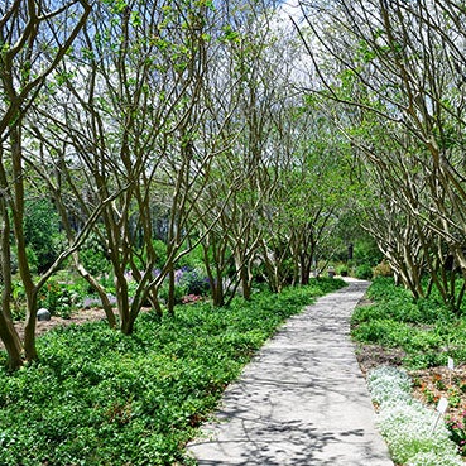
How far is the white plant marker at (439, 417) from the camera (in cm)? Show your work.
Edges: (443, 396), (433, 432)
Physical size across the line of sight ≈ 29.9 cm
Size in the image = √((443 − 433)² + (432 − 396)²) = 37 px
Focal length ≈ 590 px
Distance = focal length × physical size ÷ size in the image = 590 × 29.9 ÷ 37 = 476.8 cm
